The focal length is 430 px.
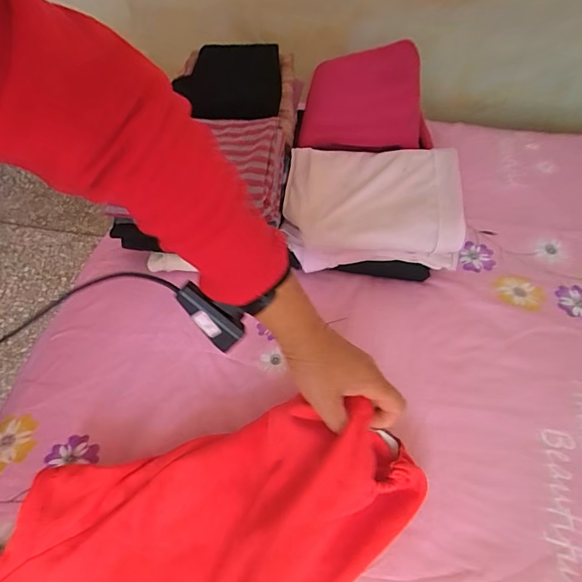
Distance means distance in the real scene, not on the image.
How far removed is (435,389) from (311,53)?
0.948 metres

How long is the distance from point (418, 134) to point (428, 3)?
50.1 centimetres

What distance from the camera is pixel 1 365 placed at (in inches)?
43.79

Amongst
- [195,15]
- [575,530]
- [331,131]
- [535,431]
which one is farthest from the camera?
[195,15]

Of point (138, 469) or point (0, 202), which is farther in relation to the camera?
point (0, 202)

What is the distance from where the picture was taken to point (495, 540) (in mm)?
440

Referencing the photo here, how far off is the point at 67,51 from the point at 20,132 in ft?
0.166

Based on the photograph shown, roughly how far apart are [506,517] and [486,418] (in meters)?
0.107

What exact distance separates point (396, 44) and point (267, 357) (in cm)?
54.8

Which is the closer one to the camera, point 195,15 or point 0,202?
point 195,15

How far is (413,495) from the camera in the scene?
0.443 metres

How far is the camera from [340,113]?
687 mm

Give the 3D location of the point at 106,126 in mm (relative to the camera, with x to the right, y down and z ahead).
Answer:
(-112, -100, 263)

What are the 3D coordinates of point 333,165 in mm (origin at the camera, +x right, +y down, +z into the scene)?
(65, -192, 659)

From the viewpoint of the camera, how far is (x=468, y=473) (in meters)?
0.480

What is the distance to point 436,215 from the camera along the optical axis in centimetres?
58.2

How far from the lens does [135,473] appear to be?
44.7 cm

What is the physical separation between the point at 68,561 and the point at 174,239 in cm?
32.7

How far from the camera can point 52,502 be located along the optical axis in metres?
0.422

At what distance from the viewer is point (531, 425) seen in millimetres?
508

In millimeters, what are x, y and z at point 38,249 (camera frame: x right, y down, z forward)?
(-768, -127, 1312)

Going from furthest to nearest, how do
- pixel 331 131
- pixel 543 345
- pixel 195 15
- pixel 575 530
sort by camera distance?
pixel 195 15 > pixel 331 131 > pixel 543 345 > pixel 575 530

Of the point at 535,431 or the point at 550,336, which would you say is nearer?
the point at 535,431
